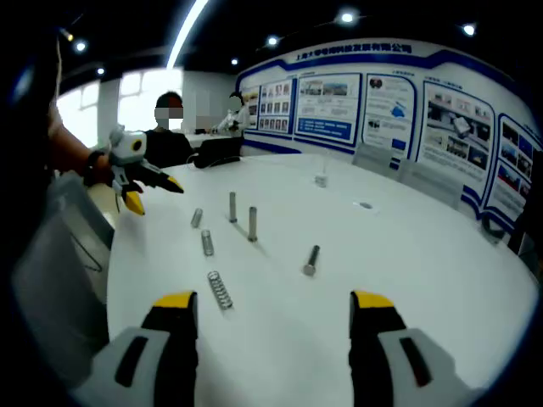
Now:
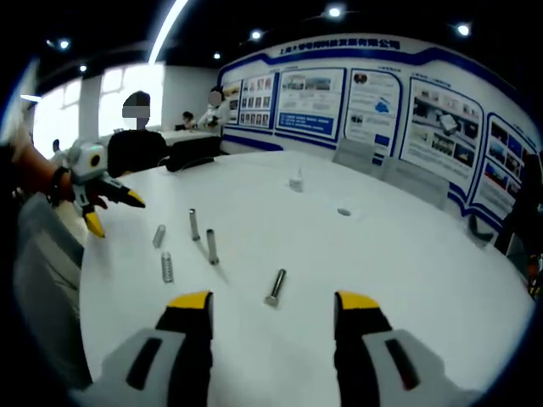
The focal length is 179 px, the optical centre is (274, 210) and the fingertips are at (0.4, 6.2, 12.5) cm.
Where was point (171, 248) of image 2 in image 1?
[209, 228]
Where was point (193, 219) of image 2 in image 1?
[233, 201]
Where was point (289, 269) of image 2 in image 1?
[322, 246]
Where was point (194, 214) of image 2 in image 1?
[234, 198]
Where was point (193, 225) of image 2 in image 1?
[232, 207]
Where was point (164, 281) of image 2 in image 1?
[205, 255]
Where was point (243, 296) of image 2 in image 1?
[281, 266]
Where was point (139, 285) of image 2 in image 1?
[177, 259]
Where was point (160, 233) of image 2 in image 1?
[198, 215]
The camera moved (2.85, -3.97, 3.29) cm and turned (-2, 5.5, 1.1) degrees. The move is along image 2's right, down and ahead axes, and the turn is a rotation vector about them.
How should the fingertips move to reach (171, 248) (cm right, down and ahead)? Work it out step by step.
In image 1: (209, 228)
Lens distortion: too large to triangulate
Estimated depth ≈ 26.5 cm
Right of the camera ≈ -17.6 cm
Down from the camera ≈ 6.5 cm
From the fingertips = (right, down, depth) - fingertips = (-17.6, 6.5, 26.5) - (0.4, 6.2, 12.5) = (-18.0, 0.3, 14.0) cm
If I closed now, would that point be between the fingertips? no
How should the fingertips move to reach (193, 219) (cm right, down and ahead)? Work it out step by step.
In image 1: (233, 201)
Lens distortion: small
Without the rotation = (233, 201) rotated by (2, -5.5, -1.1) degrees = (214, 195)
Disparity in y = 195 - 219 = -24 px
Pixels from centre = 195 - 210 = -15 px
Depth = (focal length × move down - pixels from centre × move ahead) / disparity = (179 × (-3.97) - (-15) × 3.29) / (-24) = (-710.63 - (-49.35)) / (-24) = -661.28 / (-24) = 27.6 cm
Right of the camera ≈ -13.4 cm
Down from the camera ≈ 1.5 cm
From the fingertips = (right, down, depth) - fingertips = (-13.4, 1.5, 27.6) - (0.4, 6.2, 12.5) = (-13.8, -4.7, 15.1) cm
If I closed now, would that point be between the fingertips? no
